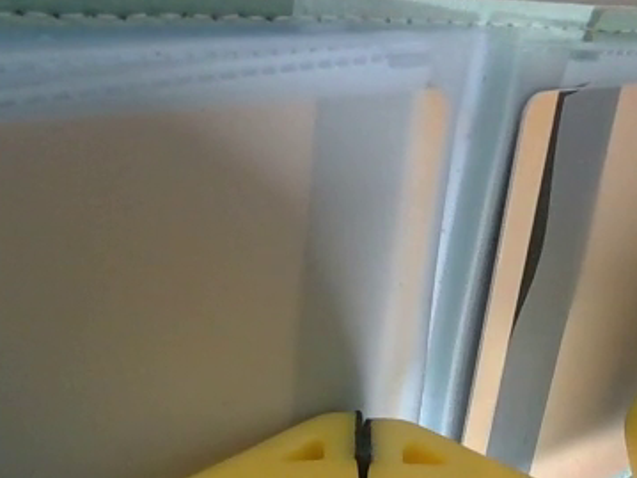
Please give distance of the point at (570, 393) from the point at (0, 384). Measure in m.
0.096 m
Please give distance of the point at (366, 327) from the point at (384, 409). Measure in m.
0.016 m
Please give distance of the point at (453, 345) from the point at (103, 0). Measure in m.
0.070 m
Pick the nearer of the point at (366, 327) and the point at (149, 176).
the point at (149, 176)
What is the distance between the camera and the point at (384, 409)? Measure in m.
0.105 m
